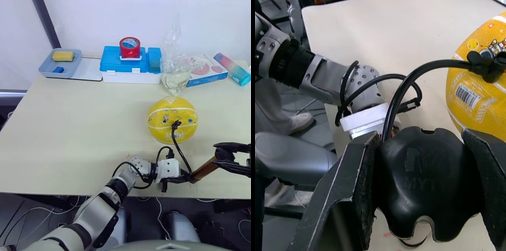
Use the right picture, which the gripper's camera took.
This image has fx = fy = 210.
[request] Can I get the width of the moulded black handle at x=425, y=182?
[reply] Around 3.9 centimetres.
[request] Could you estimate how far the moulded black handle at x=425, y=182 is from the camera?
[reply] Around 7.3 centimetres.
